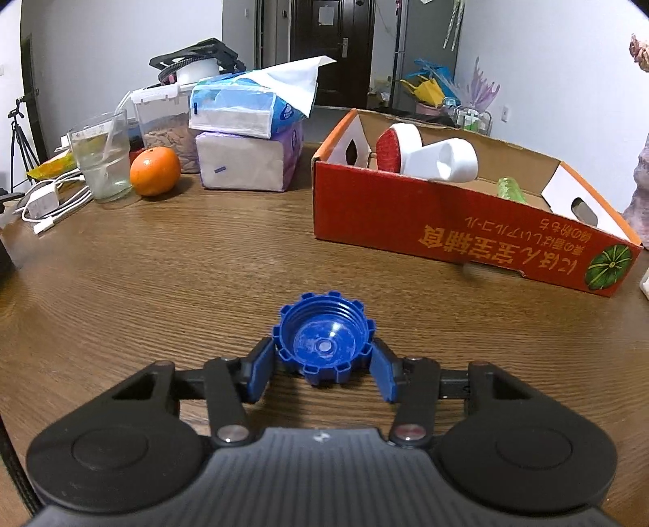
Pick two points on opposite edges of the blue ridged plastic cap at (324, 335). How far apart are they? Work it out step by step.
Real size ≈ 4.8 cm
Opposite edges: (322, 295), (327, 380)
Size in the image = √((327 - 322)² + (380 - 295)²) = 85 px
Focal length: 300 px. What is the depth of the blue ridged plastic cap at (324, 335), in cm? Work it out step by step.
Distance from the camera = focal length × real size / size in the image = 300 × 4.8 / 85 = 16.9 cm
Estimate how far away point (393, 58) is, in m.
3.505
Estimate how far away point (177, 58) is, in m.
0.288
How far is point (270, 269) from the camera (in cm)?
22.8
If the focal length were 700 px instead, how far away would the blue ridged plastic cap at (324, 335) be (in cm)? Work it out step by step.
Distance from the camera = focal length × real size / size in the image = 700 × 4.8 / 85 = 39.5 cm
